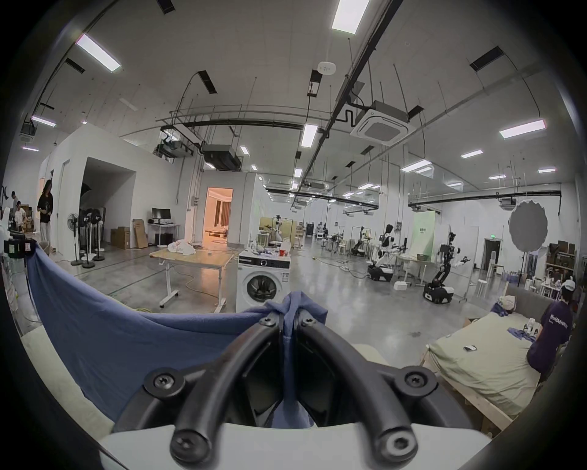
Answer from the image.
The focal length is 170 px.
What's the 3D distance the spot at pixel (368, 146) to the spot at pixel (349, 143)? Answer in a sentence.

The distance from the spot at pixel (368, 146) to the spot at pixel (349, 143) is 3.0 feet.

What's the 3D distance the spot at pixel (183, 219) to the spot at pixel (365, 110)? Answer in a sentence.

The distance from the spot at pixel (183, 219) to the spot at pixel (365, 110) is 21.3 feet.

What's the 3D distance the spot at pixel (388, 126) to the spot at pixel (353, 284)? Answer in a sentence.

The distance from the spot at pixel (388, 126) to the spot at pixel (353, 284) is 11.5 feet.

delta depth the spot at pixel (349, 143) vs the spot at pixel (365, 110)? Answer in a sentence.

Relative to the camera, the spot at pixel (349, 143) is deeper than the spot at pixel (365, 110) by 14.4 feet.

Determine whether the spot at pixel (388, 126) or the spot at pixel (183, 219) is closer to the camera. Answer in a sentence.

For the spot at pixel (388, 126) versus the spot at pixel (183, 219), closer to the camera is the spot at pixel (388, 126).

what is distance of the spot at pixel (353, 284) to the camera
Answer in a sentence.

The spot at pixel (353, 284) lies at roughly 12.7 feet from the camera.

